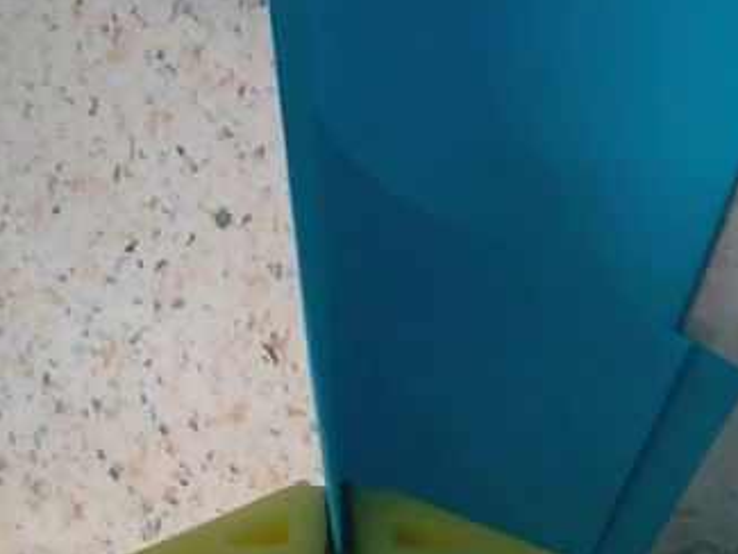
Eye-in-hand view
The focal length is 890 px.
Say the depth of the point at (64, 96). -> The picture puts the point at (64, 96) at a depth of 6.9 inches.
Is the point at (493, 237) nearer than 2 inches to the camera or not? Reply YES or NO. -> NO.
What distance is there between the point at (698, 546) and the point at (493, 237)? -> Straight-line distance, the point at (698, 546) to the point at (493, 237): 1.6 inches.
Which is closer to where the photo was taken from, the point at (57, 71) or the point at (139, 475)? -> Looking at the point at (57, 71) and the point at (139, 475), the camera sits closer to the point at (139, 475).
